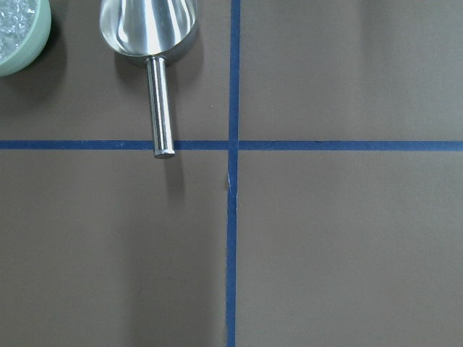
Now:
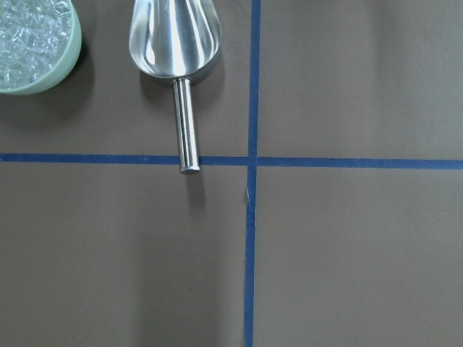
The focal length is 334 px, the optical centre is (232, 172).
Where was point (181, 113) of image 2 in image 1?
[154, 93]
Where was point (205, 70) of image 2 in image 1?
[180, 48]
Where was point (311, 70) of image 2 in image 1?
[294, 48]
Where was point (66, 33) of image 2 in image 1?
[34, 11]
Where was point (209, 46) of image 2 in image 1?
[185, 22]
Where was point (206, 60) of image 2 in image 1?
[182, 37]
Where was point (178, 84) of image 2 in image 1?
[151, 63]
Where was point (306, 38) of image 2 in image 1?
[289, 15]
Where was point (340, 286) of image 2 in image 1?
[325, 274]
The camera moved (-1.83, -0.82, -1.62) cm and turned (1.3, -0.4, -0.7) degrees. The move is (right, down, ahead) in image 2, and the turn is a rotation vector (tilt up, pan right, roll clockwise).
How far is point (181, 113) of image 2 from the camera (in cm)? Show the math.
In image 1: (154, 93)
Lens distortion: small
Corrected for the turn = (154, 93) rotated by (-1.3, 0.4, 0.7) degrees = (158, 100)
Parallax in x = 158 - 181 = -23 px
Pixels from centre = 158 - 232 = -74 px
Depth = (focal length * move right - pixels from centre * move ahead) / parallax = (334 * (-1.83) - (-74) * (-1.62)) / (-23) = (-611.22 - 119.88) / (-23) = -731.1 / (-23) = 31.8 cm
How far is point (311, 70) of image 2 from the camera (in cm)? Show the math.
In image 1: (294, 48)
Lens distortion: small
Corrected for the turn = (294, 48) rotated by (-1.3, 0.4, 0.7) degrees = (297, 57)
Parallax in x = 297 - 311 = -14 px
Pixels from centre = 297 - 232 = 65 px
Depth = (focal length * move right - pixels from centre * move ahead) / parallax = (334 * (-1.83) - 65 * (-1.62)) / (-14) = (-611.22 - (-105.3)) / (-14) = -505.92 / (-14) = 36.1 cm
